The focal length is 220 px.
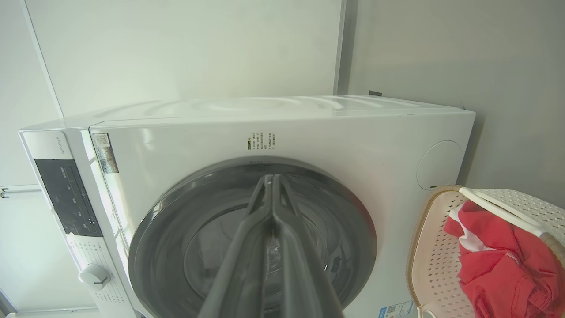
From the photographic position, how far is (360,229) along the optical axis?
1.452ft

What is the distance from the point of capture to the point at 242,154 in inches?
15.15

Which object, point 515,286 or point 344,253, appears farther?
point 344,253

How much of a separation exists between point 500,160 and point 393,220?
23.1 centimetres

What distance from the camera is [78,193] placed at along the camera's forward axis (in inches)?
15.98

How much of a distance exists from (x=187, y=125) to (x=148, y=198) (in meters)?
0.152

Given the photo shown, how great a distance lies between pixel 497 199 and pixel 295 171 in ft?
0.963

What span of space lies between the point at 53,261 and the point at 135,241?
1.272m

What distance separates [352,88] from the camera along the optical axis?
1039mm

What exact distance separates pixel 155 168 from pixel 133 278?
0.221 m

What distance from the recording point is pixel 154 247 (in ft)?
1.306

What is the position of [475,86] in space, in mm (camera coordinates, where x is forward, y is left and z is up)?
(448, -410, 188)

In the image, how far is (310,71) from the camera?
1000mm

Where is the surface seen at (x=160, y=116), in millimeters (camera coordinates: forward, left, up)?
(403, 226, 109)

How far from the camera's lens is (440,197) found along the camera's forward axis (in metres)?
0.380

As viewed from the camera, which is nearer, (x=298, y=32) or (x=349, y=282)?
(x=349, y=282)

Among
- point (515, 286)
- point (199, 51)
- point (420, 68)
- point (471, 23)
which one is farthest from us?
point (199, 51)

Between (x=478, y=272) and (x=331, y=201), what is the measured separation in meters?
0.280

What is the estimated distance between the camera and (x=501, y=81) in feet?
1.299

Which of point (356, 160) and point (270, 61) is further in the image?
point (270, 61)

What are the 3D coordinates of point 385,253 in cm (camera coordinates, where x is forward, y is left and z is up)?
(52.0, -24.6, -18.7)

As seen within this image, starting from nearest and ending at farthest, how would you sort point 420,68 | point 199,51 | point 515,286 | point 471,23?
point 515,286 < point 471,23 < point 420,68 < point 199,51

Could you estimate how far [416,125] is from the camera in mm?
412
